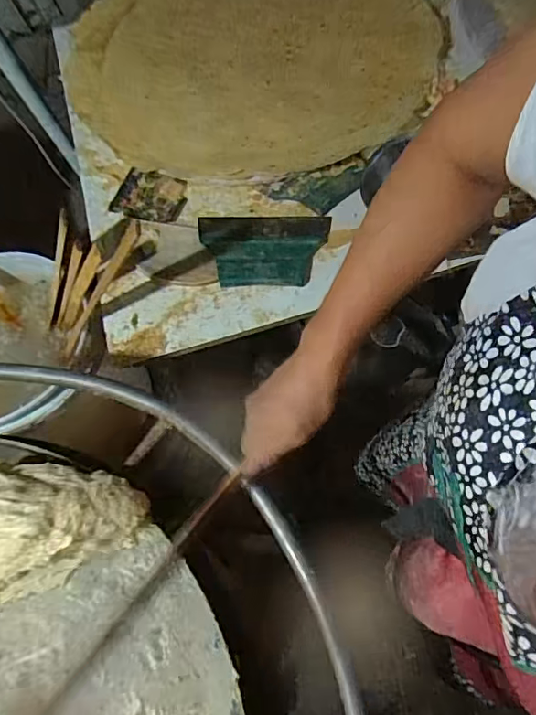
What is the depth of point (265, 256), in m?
0.780
